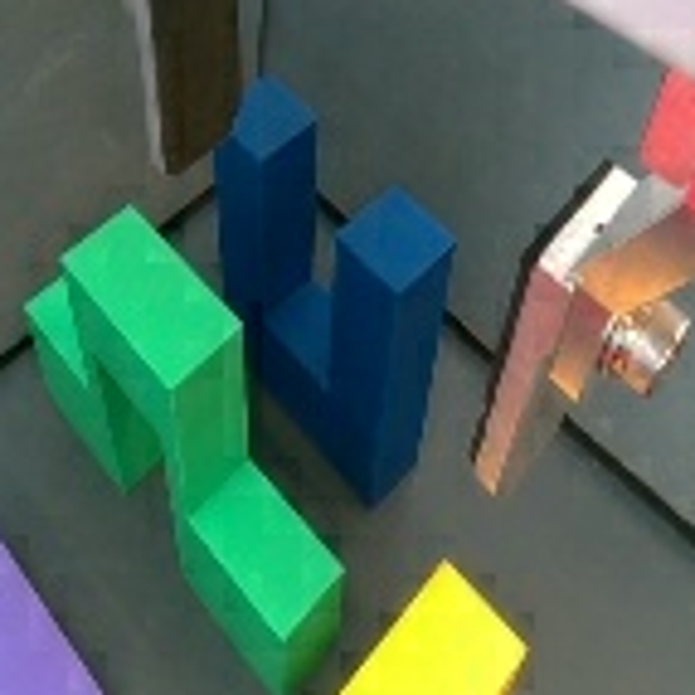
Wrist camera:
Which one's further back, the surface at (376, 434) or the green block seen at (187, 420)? surface at (376, 434)
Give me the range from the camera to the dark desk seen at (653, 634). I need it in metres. 0.309
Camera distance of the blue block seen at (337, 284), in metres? 0.277
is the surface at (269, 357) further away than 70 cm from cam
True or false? false
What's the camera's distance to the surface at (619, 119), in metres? 0.351
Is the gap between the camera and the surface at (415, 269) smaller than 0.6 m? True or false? true
